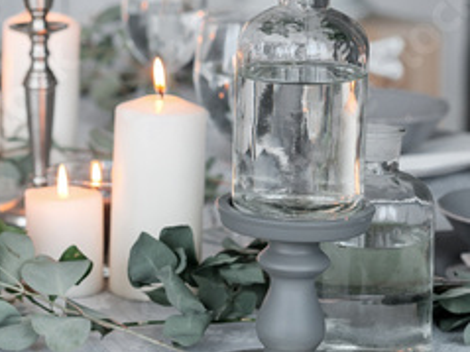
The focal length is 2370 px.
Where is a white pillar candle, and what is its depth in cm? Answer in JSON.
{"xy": [154, 176], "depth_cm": 181.5}
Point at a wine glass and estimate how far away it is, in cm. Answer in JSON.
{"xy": [217, 65], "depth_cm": 205.1}
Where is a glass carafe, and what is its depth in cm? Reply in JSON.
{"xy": [299, 101], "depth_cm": 161.7}
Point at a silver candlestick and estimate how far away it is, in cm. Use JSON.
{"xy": [36, 83], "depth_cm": 198.6}
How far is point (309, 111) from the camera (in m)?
1.618
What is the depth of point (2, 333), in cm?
171.0
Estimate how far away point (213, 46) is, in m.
2.062
